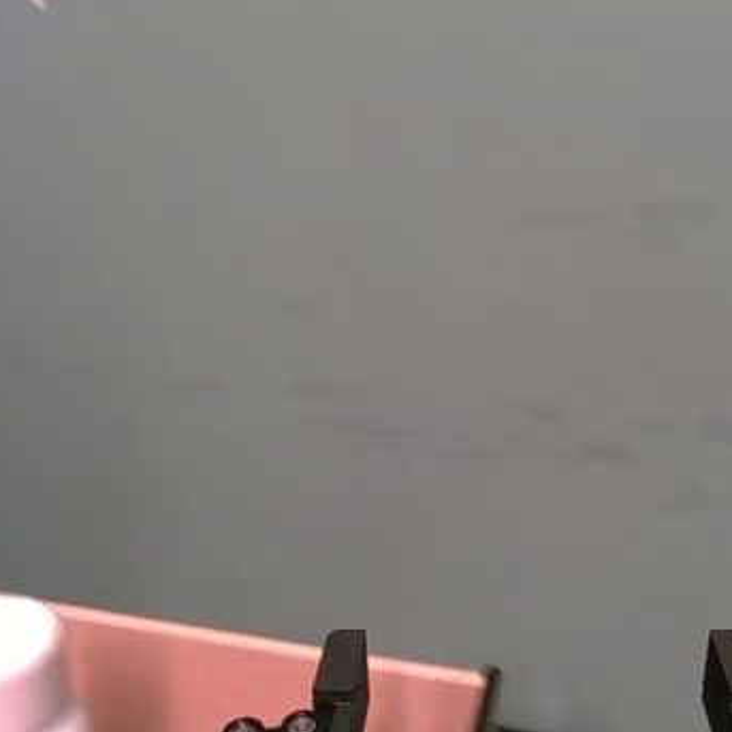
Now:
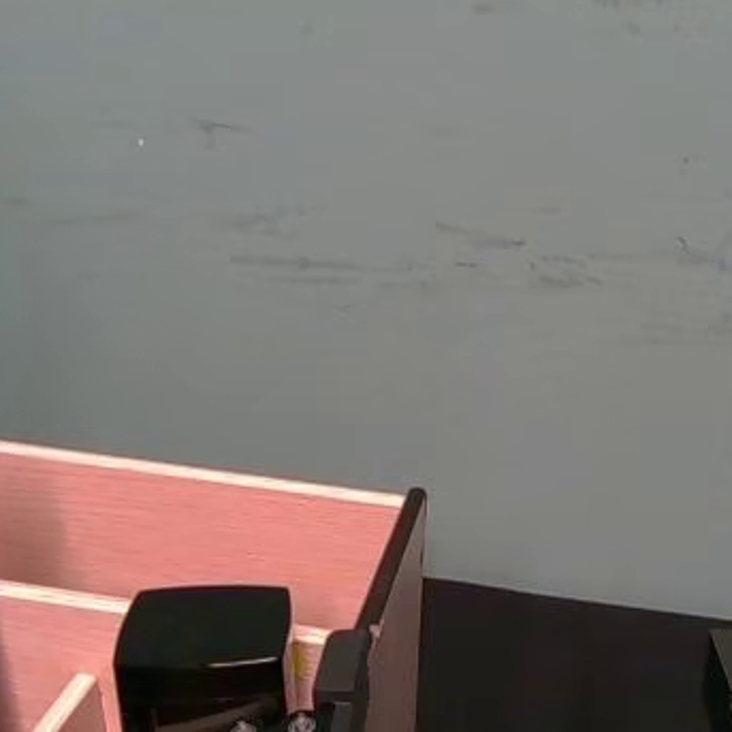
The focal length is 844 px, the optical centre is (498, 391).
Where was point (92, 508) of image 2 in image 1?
[201, 680]
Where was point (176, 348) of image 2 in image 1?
[256, 507]
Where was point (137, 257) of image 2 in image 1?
[226, 426]
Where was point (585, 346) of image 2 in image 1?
[633, 510]
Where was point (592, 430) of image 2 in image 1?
[640, 585]
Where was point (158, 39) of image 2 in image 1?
[257, 244]
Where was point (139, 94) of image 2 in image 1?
[237, 289]
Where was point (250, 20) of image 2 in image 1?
[338, 229]
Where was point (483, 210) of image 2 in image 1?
[540, 389]
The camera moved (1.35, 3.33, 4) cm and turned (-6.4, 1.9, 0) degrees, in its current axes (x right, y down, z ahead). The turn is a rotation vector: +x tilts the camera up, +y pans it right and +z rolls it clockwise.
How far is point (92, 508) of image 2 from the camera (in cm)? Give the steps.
In image 1: (201, 680)
Lens distortion: small
Corrected for the turn = (201, 680) rotated by (6.4, -1.9, 0) degrees = (179, 581)
Parallax in x = 179 − 92 = 87 px
Pixels from centre = 179 − 498 = -319 px
Depth = (focal length × move right − pixels from centre × move ahead) ÷ parallax = (844 × 1.35 − (-319) × 4) ÷ 87 = (1139.4 − (-1276)) ÷ 87 = 2415.4 ÷ 87 = 27.8 cm
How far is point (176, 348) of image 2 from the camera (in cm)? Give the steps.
In image 1: (256, 507)
Lens distortion: small
Corrected for the turn = (256, 507) rotated by (6.4, -1.9, 0) degrees = (228, 413)
Parallax in y = 413 − 348 = 65 px
Pixels from centre = 413 − 391 = 22 px
Depth = (focal length × move down − pixels from centre × move ahead) ÷ parallax = (844 × 3.33 − 22 × 4) ÷ 65 = (2810.52 − 88) ÷ 65 = 2722.52 ÷ 65 = 41.9 cm
